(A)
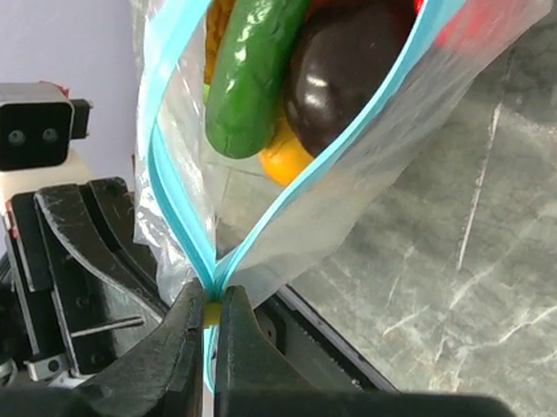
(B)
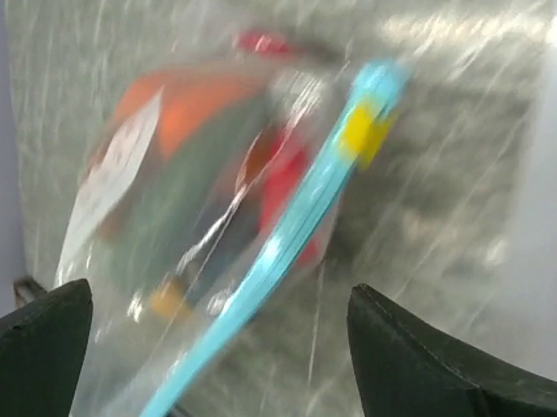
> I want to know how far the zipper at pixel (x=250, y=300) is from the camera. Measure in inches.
Roughly 7 inches
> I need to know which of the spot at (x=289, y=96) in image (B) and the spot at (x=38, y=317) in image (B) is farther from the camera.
The spot at (x=289, y=96) in image (B)
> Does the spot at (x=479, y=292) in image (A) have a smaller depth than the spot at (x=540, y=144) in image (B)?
No
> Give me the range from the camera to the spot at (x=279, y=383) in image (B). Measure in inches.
Roughly 14 inches
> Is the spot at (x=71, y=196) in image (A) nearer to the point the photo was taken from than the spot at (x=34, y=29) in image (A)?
Yes
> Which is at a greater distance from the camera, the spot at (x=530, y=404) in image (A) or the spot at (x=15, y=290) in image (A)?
The spot at (x=15, y=290) in image (A)
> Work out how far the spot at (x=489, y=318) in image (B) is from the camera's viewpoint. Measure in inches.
Roughly 10 inches
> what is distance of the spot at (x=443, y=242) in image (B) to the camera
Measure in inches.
Roughly 10 inches
